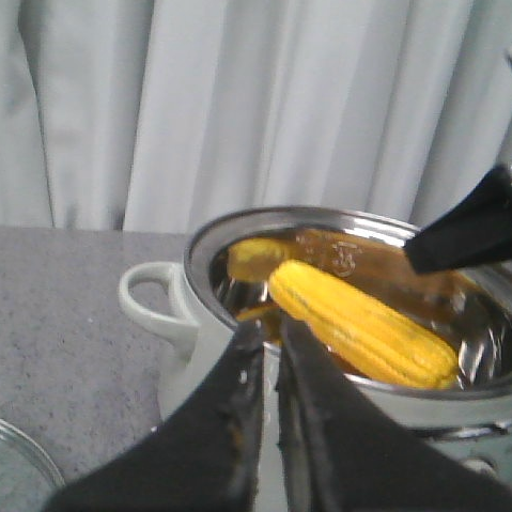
Looking at this photo, what's the depth of the pot?

36.7 cm.

Check the length of the corn at [381, 341].

15.7 cm.

Tell me the distance from the camera to the corn at [381, 341].

36.3 cm.

